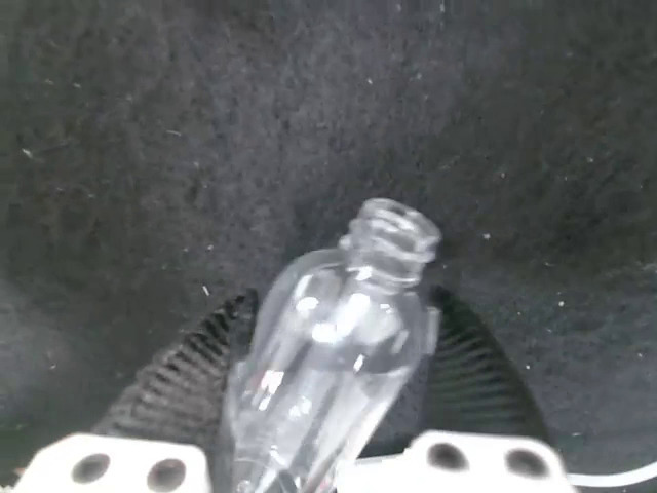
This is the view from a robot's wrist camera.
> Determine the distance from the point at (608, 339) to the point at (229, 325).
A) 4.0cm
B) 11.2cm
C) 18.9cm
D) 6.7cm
B
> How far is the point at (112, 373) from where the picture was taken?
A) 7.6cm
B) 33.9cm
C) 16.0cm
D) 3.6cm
C
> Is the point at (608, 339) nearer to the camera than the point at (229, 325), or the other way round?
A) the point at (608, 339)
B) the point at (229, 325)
B
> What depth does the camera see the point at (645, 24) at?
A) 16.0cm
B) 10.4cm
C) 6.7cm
B
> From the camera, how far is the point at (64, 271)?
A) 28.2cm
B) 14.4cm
B
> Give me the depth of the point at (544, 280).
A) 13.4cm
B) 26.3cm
A
